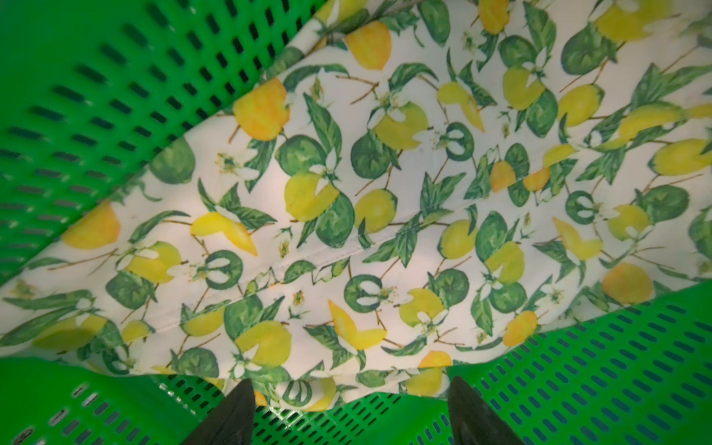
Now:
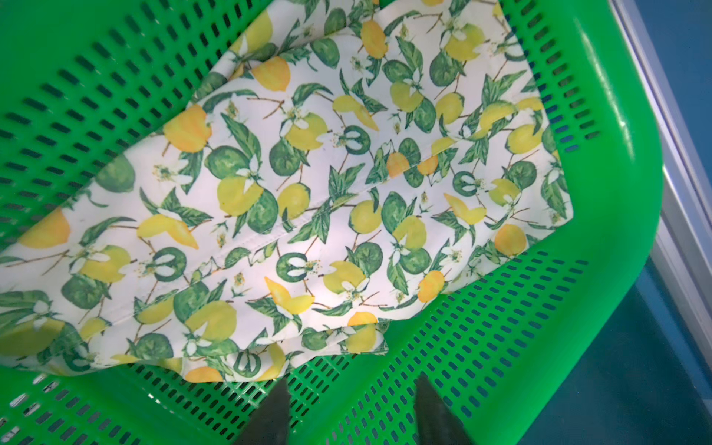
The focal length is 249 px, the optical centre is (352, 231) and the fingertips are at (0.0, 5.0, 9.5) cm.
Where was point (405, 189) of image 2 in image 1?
[508, 209]
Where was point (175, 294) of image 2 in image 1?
[227, 306]
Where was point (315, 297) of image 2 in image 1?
[387, 332]
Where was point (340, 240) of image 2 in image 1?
[422, 264]
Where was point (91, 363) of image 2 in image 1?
[130, 369]
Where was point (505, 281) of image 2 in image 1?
[613, 335]
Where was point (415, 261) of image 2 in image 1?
[508, 297]
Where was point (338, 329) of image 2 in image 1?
[403, 369]
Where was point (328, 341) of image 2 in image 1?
[386, 380]
